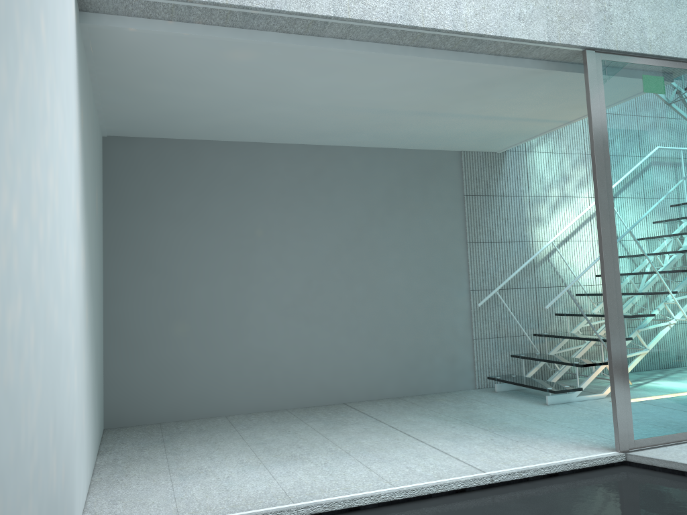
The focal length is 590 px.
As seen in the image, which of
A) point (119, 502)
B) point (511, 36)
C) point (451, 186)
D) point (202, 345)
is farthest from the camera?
point (451, 186)

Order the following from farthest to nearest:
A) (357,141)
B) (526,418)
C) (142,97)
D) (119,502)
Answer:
(357,141) → (526,418) → (142,97) → (119,502)

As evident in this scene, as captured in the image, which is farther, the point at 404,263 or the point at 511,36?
the point at 404,263

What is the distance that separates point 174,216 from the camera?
4.26 meters

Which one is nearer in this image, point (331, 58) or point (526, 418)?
point (331, 58)

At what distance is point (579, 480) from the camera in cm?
270

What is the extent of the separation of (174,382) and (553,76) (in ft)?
10.3

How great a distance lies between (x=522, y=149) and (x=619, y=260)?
244cm

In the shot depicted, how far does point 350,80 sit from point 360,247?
5.62 ft

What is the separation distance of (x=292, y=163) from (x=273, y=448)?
2.17 meters

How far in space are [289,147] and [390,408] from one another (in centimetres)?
209

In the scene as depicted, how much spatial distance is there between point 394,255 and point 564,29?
225 cm

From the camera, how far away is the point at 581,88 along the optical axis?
358cm

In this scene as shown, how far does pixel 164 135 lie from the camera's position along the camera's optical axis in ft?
13.8

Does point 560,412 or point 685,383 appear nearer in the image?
point 685,383

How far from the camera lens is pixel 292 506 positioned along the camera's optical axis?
2360mm

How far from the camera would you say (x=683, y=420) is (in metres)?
3.06

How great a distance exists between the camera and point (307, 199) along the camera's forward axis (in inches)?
181

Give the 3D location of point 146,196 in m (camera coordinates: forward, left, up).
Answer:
(4.21, 1.39, 0.28)

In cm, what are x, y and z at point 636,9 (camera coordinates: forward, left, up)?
(321, -158, 123)

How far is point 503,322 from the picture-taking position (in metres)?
5.04

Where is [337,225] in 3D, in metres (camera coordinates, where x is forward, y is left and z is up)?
(4.65, 0.04, 0.09)

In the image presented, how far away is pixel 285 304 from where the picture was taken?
4.45 m
